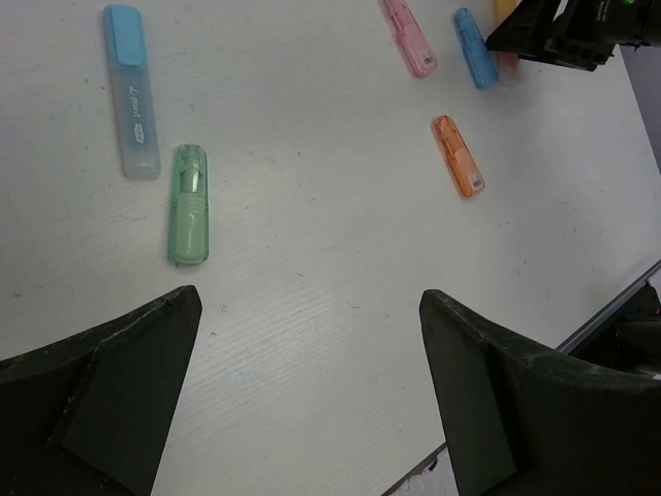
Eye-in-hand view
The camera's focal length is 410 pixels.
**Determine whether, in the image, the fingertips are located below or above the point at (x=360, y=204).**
below

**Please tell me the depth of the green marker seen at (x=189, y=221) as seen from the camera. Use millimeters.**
around 280 millimeters

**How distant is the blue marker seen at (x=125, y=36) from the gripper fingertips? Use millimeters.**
around 237 millimeters

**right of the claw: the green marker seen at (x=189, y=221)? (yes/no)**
no

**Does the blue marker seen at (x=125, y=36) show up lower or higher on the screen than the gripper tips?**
higher

